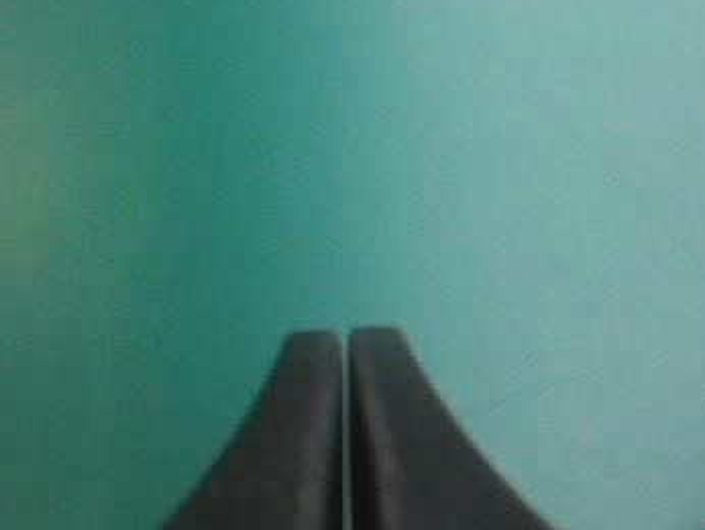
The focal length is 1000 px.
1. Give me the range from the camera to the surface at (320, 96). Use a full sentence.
The surface at (320, 96) appears at a camera distance of 16.3 in.
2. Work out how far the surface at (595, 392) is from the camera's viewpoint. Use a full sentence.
From the viewpoint of this photo, the surface at (595, 392) is 14.7 in away.
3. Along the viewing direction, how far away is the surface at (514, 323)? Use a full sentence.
The depth at the surface at (514, 323) is 15.1 in.
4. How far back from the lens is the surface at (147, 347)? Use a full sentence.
Measured from the camera, the surface at (147, 347) is 14.9 in away.
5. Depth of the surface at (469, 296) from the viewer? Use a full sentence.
The surface at (469, 296) sits 15.2 in from the camera.
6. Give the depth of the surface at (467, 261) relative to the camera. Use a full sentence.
The surface at (467, 261) has a depth from the camera of 15.4 in.
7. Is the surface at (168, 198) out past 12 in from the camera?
Yes.
